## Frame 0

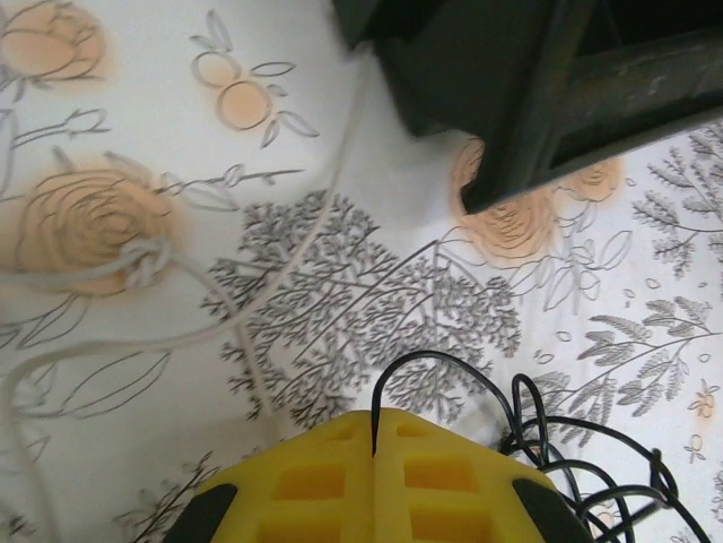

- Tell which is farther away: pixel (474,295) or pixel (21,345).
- Pixel (474,295).
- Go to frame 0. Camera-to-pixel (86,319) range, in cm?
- Approximately 8.6 cm.
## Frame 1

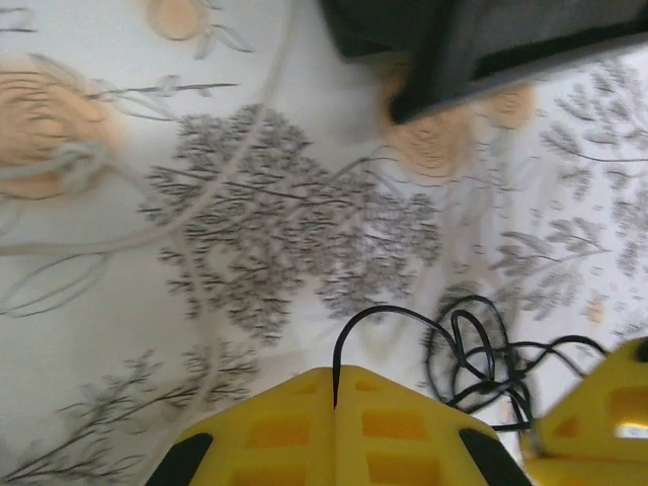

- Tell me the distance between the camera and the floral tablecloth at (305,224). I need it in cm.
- Approximately 10.5 cm.
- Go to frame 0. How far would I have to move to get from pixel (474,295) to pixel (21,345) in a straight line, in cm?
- Approximately 10.4 cm.
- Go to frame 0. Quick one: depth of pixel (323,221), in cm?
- Approximately 10.8 cm.
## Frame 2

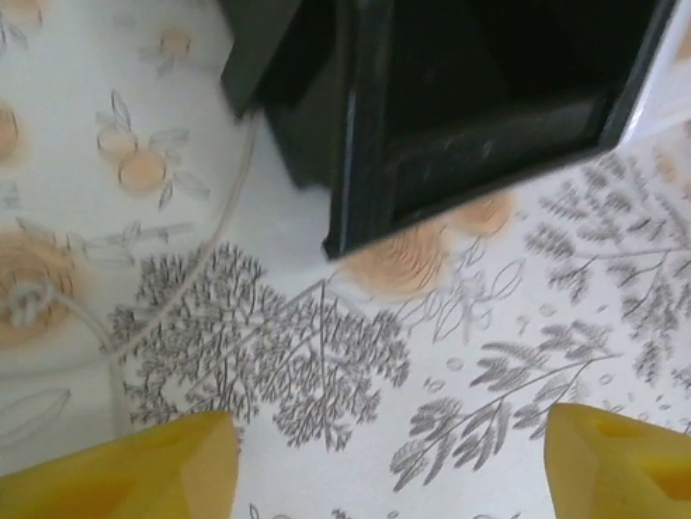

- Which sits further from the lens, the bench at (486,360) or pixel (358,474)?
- The bench at (486,360).
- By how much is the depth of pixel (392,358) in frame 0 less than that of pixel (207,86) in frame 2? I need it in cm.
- 5.4 cm.
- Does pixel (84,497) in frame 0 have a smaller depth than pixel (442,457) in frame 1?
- No.
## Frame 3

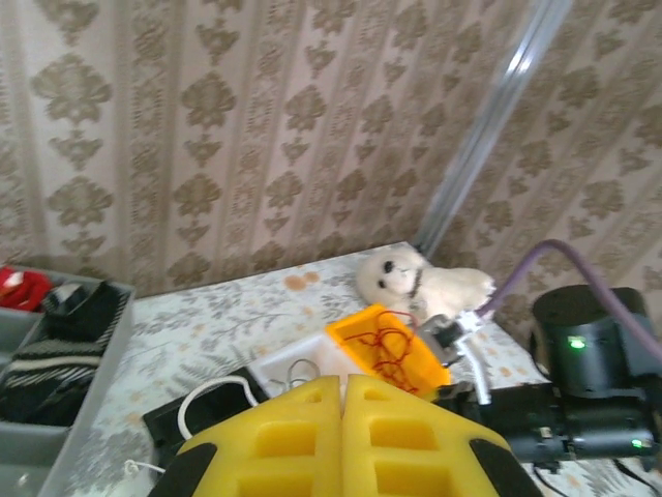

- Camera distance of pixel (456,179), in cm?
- Approximately 88.2 cm.
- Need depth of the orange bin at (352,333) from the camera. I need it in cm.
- Approximately 58.9 cm.
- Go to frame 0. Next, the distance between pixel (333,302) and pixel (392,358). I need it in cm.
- Approximately 2.1 cm.
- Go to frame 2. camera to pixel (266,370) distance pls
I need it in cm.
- Approximately 15.4 cm.
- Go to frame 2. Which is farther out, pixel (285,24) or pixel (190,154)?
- Pixel (190,154).
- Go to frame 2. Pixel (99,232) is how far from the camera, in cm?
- Approximately 14.4 cm.
